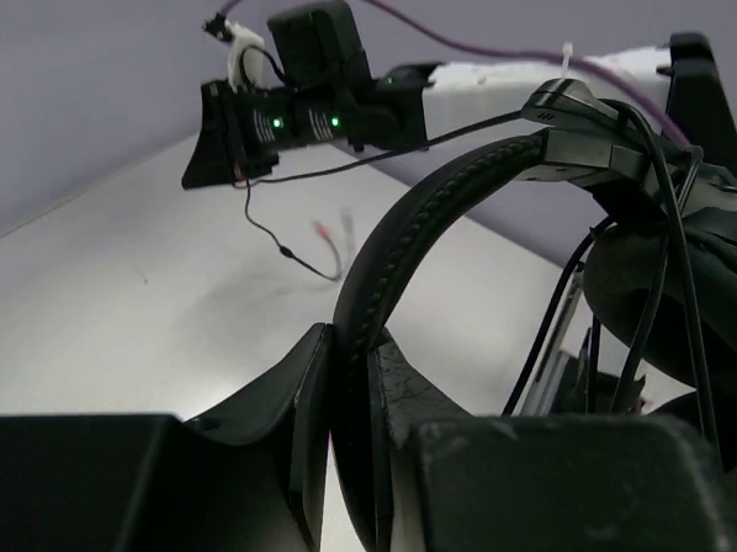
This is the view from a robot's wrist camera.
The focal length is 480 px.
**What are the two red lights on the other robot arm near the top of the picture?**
The two lights are green, not red.

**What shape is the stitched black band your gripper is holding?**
It is curved like an arch.

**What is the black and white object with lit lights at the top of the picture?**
Another robot arm with a gripper

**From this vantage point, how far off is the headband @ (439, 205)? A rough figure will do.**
About 120 millimeters.

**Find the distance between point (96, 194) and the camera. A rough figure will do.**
About 729 millimeters.

